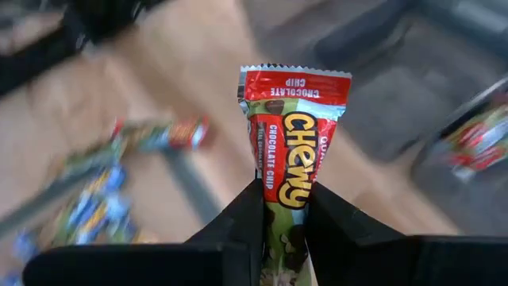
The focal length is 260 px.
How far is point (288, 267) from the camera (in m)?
0.092
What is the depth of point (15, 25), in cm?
49.9
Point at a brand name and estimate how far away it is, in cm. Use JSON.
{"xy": [300, 123], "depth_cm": 9.6}
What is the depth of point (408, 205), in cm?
26.4
